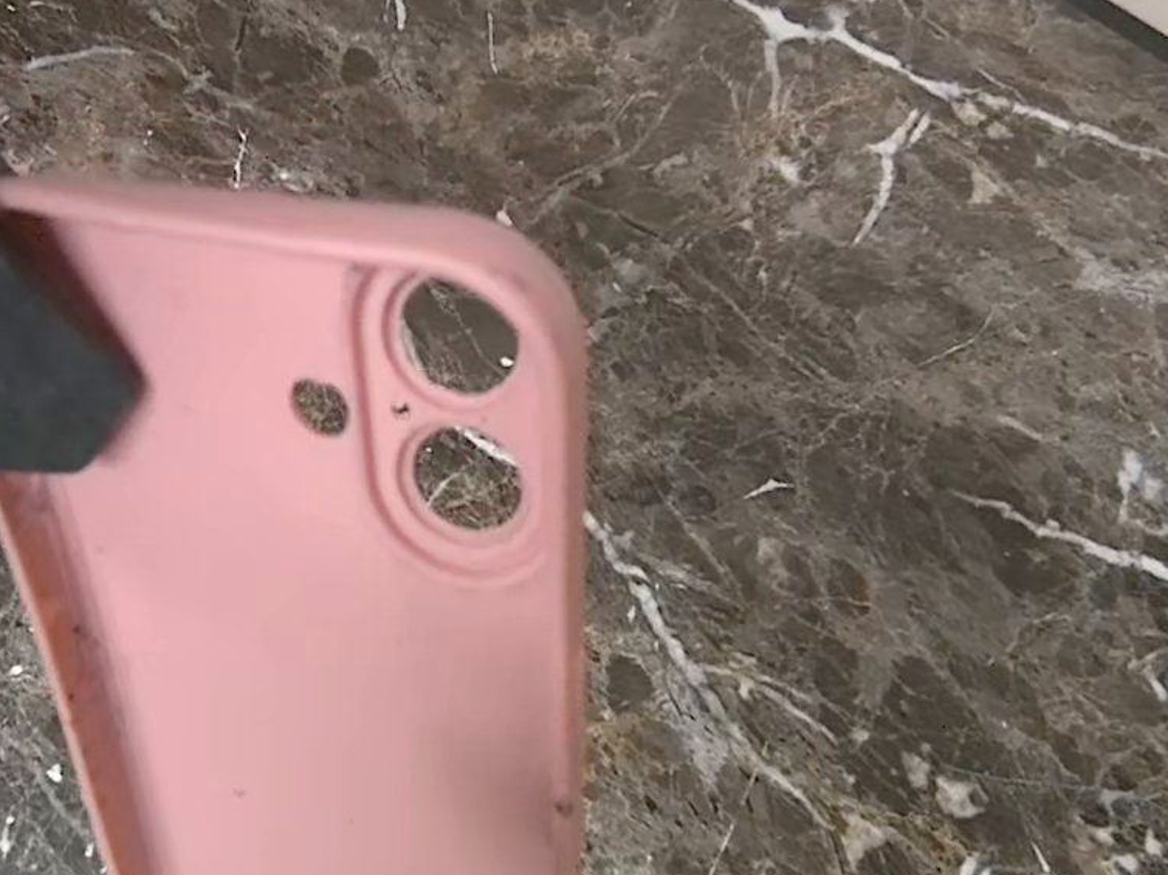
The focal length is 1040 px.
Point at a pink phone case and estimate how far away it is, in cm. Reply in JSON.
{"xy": [315, 660], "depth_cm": 14.0}
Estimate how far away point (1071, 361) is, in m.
0.393
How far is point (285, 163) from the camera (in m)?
0.401
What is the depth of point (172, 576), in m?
0.139
